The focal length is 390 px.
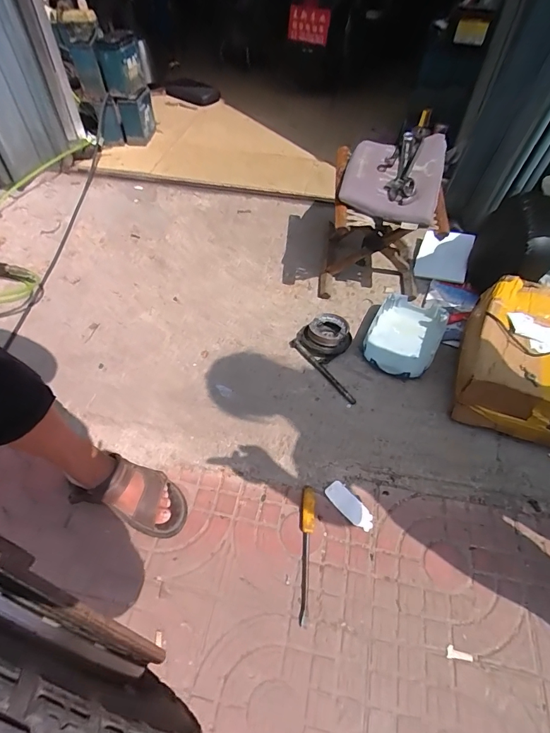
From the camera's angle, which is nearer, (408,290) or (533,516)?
(533,516)

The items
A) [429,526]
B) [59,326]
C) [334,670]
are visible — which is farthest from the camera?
[59,326]

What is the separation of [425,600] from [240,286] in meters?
0.937

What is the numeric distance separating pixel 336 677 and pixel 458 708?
208 millimetres

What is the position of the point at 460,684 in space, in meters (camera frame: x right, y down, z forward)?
(0.323, 0.556, 0.675)

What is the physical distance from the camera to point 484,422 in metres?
0.904

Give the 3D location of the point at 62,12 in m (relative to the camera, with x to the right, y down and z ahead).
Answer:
(-0.888, -1.479, 1.656)

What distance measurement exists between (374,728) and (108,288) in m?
1.205

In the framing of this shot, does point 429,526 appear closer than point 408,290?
Yes

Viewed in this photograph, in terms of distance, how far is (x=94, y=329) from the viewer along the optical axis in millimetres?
1110

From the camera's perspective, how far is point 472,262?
1.218 metres

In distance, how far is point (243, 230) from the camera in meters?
1.340

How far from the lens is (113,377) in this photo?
1010mm

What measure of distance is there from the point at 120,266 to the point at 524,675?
1405 millimetres

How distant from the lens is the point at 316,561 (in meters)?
0.795

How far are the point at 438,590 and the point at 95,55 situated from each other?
1.968m

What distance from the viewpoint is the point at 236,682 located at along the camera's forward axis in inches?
26.55

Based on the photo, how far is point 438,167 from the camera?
104.6 cm

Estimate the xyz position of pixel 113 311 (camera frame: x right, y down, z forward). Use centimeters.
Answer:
(-47.2, -16.0, 114.0)

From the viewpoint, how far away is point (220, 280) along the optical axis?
1.255 m

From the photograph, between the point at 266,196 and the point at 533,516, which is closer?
the point at 533,516

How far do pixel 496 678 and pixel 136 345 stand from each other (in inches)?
41.41

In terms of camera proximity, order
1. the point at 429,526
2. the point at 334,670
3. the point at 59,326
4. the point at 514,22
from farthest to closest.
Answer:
the point at 514,22
the point at 59,326
the point at 429,526
the point at 334,670
